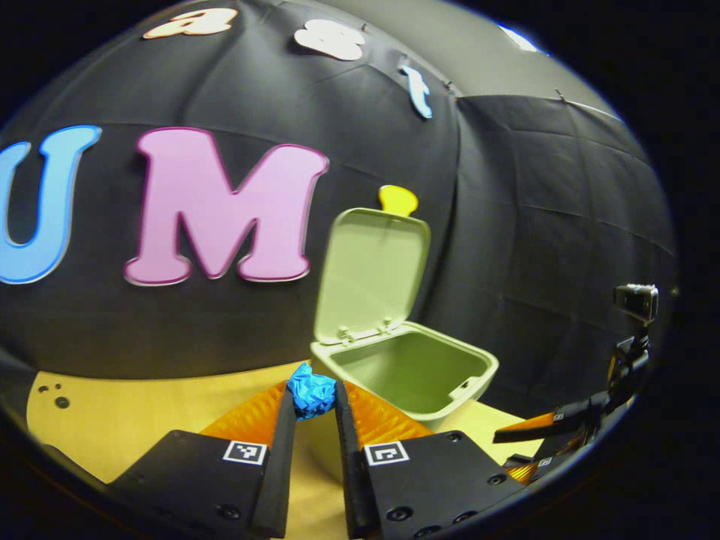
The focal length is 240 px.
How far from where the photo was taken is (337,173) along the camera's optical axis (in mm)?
486

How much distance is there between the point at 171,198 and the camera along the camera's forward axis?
28.1 cm

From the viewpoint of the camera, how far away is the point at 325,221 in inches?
19.43

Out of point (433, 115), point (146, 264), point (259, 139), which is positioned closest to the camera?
point (146, 264)

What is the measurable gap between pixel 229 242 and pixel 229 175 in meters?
0.136

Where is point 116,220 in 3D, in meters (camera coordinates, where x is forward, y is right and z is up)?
(0.223, -0.375, 0.096)

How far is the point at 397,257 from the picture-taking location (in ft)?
1.121

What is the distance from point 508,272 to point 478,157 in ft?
1.610

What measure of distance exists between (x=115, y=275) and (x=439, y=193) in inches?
36.73

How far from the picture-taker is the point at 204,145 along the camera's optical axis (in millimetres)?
290

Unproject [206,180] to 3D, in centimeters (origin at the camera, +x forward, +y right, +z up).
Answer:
(31.3, -24.5, 17.5)

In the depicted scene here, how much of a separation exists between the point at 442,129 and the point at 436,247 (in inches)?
21.01

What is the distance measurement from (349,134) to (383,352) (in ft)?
1.726

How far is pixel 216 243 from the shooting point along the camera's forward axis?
0.356 meters

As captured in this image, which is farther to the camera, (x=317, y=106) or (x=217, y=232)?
(x=317, y=106)

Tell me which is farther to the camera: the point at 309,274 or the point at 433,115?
the point at 433,115

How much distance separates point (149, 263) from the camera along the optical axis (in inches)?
11.13

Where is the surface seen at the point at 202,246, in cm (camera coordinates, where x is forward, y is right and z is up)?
(34.1, -26.3, 4.8)

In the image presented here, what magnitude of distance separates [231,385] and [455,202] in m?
0.976

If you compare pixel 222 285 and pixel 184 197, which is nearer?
pixel 184 197

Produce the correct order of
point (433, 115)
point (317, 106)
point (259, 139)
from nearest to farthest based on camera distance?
point (259, 139) → point (317, 106) → point (433, 115)

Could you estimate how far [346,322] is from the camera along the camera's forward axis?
0.990 ft

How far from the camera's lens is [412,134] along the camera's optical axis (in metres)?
0.636
